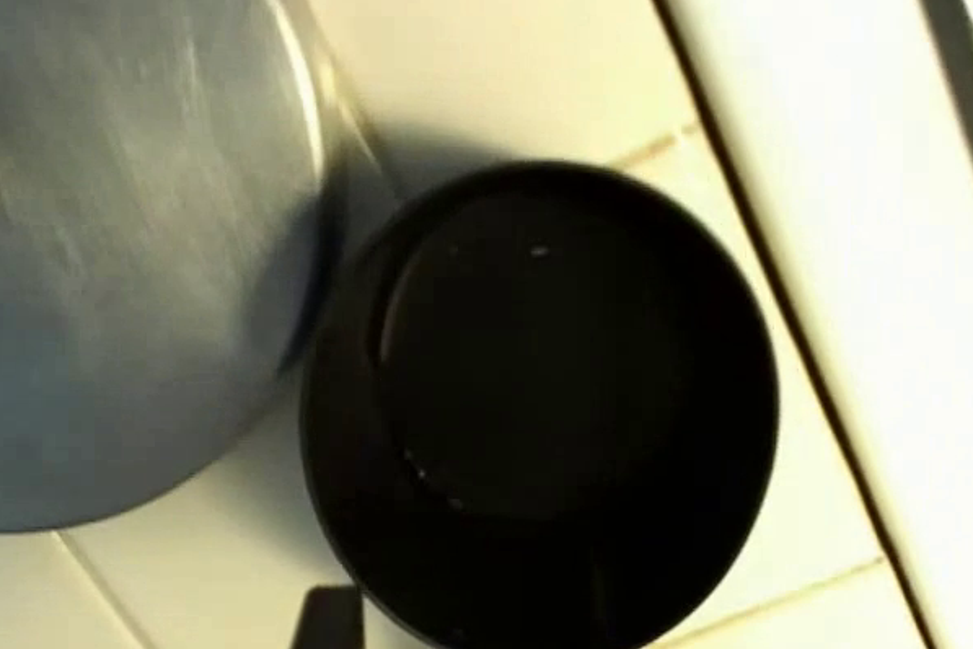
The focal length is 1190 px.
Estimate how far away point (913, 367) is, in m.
0.267
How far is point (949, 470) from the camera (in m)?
0.279
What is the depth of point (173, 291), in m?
0.227
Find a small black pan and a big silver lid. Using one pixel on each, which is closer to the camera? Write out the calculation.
Small black pan: pixel (541, 416), depth ~ 26.5 cm
Big silver lid: pixel (85, 230), depth ~ 22.2 cm
Comparison: 22.2 < 26.5
Closer: big silver lid
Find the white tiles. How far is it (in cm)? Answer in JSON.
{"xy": [12, 626], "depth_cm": 29.9}
